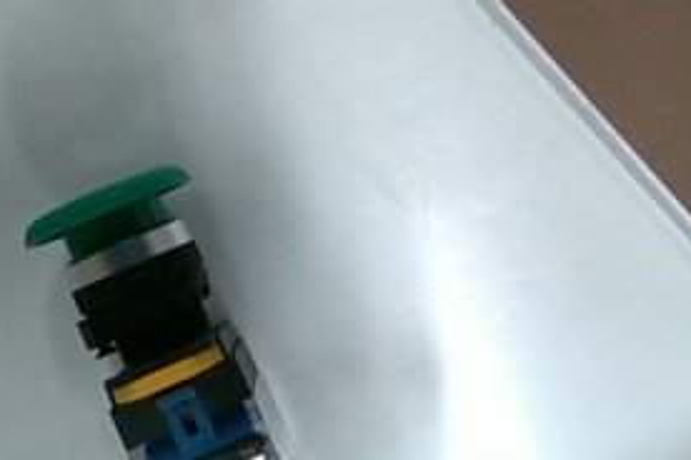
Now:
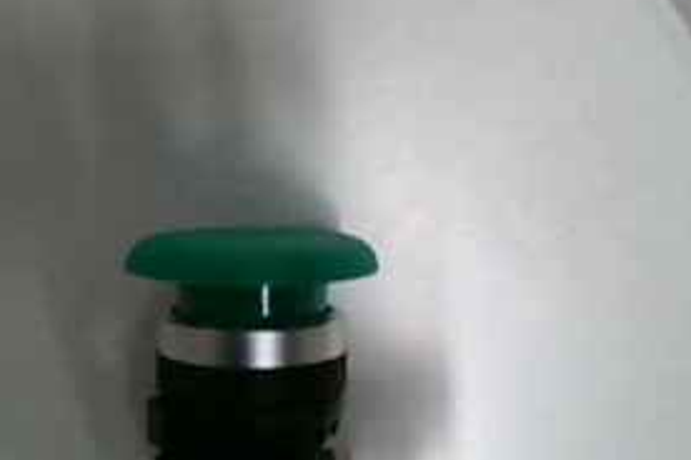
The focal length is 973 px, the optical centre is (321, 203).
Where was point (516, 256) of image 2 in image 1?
[385, 196]
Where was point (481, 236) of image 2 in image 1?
[357, 184]
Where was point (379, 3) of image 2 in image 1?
[264, 25]
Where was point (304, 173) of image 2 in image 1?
[223, 150]
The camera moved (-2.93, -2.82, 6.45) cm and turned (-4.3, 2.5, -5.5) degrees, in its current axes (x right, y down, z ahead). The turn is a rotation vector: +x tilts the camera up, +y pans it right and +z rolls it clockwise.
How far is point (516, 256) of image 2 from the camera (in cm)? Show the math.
Match in image 1: (385, 196)
Lens distortion: small
Without the rotation = (385, 196) rotated by (4.3, -2.5, 5.5) degrees = (347, 127)
Shift in x = 347 − 516 = -169 px
Pixels from centre = 347 − 321 = 26 px
Depth = (focal length × move right − pixels from centre × move ahead) ÷ shift = (973 × (-2.93) − 26 × 6.45) ÷ (-169) = (-2850.89 − 167.7) ÷ (-169) = -3018.59 ÷ (-169) = 17.9 cm
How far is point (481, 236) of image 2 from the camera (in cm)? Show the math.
Match in image 1: (357, 184)
Lens distortion: small
Without the rotation = (357, 184) rotated by (4.3, -2.5, 5.5) degrees = (320, 112)
Shift in x = 320 − 481 = -161 px
Pixels from centre = 320 − 321 = -1 px
Depth = (focal length × move right − pixels from centre × move ahead) ÷ shift = (973 × (-2.93) − (-1) × 6.45) ÷ (-161) = (-2850.89 − (-6.45)) ÷ (-161) = -2844.44 ÷ (-161) = 17.7 cm
